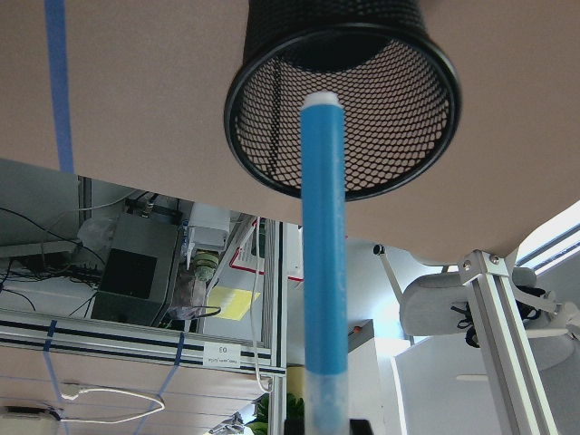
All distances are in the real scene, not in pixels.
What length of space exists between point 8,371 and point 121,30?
96.2cm

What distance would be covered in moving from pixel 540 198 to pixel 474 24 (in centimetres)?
19.2

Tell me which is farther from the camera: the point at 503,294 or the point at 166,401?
the point at 166,401

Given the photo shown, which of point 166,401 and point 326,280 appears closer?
point 326,280

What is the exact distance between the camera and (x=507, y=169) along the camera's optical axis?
330mm

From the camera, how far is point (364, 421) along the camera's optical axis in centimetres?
12.9

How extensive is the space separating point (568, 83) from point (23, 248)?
2.027 m

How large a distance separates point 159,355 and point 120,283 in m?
0.548

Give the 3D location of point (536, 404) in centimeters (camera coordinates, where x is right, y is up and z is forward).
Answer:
(20.9, -16.0, 35.2)

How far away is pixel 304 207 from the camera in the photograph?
11.7 centimetres

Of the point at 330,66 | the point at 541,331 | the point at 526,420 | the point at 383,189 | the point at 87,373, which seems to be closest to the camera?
the point at 383,189

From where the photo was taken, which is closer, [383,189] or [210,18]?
[383,189]

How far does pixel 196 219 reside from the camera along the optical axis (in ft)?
5.012

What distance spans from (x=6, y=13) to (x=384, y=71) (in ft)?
0.698

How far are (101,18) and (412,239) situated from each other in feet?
1.049

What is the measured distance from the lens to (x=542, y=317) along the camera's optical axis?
1.413 metres

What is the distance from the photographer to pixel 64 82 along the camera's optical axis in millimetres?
267

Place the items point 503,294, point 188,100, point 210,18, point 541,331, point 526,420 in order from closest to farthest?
point 210,18
point 188,100
point 526,420
point 503,294
point 541,331

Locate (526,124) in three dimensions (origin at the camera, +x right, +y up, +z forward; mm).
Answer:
(166, 64, 293)

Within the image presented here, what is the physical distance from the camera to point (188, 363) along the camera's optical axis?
0.884 m

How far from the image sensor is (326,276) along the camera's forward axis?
114 millimetres

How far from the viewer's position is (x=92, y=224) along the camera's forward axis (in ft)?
5.373

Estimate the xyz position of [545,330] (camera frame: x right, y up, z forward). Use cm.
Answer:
(78.0, -35.1, 127.6)
